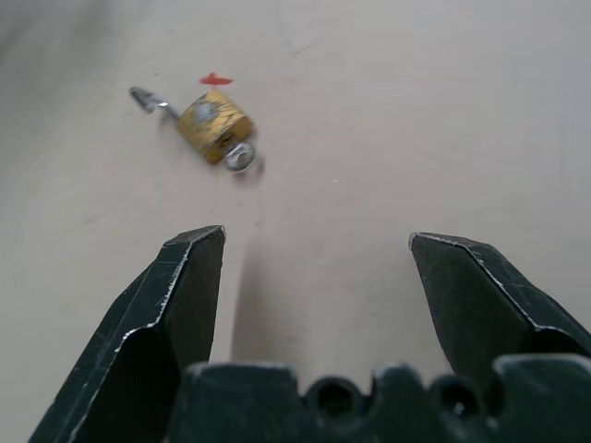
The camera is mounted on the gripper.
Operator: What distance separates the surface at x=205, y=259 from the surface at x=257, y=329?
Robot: Approximately 34 mm.
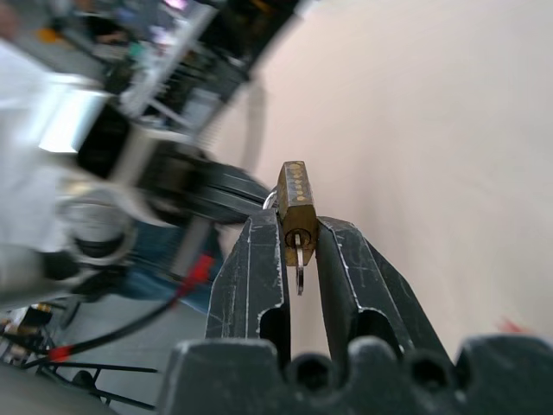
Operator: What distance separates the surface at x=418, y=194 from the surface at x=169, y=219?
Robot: Approximately 171 mm.
